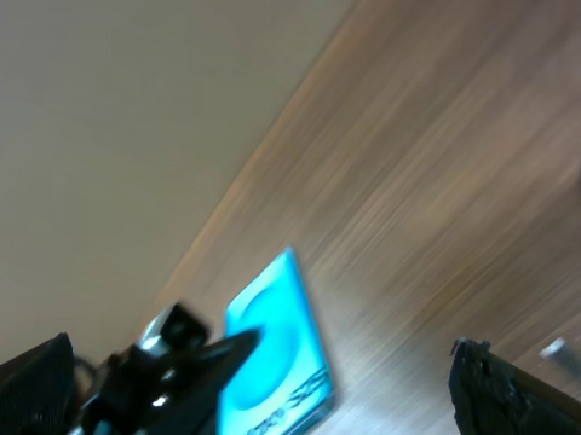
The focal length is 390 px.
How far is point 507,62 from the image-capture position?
1.442ft

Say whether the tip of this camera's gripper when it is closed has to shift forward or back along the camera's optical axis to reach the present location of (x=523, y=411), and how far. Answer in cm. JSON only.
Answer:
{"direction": "back", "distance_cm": 2.1}

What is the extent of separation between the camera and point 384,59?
543 mm

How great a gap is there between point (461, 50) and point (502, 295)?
285mm

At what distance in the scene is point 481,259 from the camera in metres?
0.42

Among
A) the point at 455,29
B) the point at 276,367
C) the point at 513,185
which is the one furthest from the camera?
the point at 455,29

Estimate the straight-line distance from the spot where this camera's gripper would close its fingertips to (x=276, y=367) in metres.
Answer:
0.12

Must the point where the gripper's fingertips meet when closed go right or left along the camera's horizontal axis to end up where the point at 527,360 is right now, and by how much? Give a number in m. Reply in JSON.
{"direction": "right", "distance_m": 0.224}

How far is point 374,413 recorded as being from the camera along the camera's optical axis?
0.46 m

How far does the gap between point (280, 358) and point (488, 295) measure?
0.919ft

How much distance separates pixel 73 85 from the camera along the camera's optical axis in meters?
0.46

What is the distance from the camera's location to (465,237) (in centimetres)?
43.1

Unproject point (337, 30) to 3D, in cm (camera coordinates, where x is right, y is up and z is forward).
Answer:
(7.1, 28.9, 60.9)

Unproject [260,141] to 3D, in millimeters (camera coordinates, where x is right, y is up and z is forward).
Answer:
(-52, 130, 673)

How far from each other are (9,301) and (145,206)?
0.897ft

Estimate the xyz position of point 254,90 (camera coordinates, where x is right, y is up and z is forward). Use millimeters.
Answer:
(-56, 197, 601)

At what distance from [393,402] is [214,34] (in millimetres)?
504

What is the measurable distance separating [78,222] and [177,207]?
15.9 centimetres

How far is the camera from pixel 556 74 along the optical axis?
1.337 ft

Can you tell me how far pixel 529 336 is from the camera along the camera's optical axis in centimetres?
37.7

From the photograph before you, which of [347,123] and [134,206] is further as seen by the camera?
[134,206]

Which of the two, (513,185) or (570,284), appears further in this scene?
(513,185)

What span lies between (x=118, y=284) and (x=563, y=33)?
0.74m

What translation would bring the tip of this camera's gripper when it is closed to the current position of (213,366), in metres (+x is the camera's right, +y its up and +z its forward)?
(-0.038, -0.053, 0.132)

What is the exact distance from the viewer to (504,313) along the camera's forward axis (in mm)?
394

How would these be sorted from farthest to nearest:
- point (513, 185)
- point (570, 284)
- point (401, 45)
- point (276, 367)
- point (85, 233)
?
point (85, 233), point (401, 45), point (513, 185), point (570, 284), point (276, 367)

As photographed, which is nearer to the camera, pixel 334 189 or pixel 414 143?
pixel 414 143
